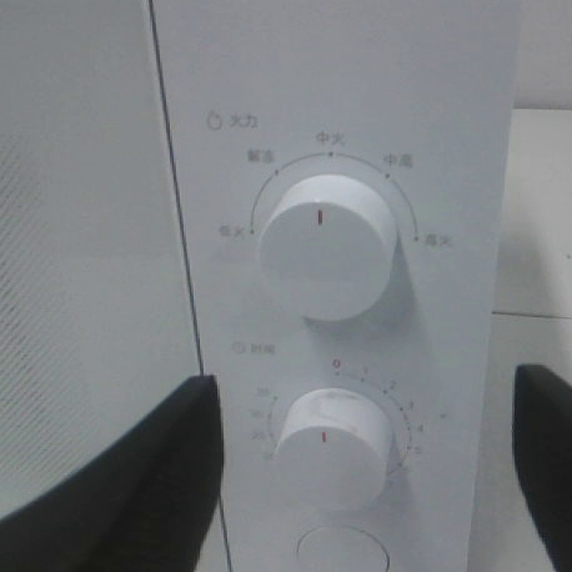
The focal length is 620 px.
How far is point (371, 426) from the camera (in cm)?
19.8
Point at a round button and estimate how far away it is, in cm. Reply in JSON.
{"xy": [340, 553], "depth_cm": 24.1}
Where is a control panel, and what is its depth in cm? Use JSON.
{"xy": [448, 98], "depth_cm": 16.1}
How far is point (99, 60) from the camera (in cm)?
17.0
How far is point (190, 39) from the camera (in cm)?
16.4
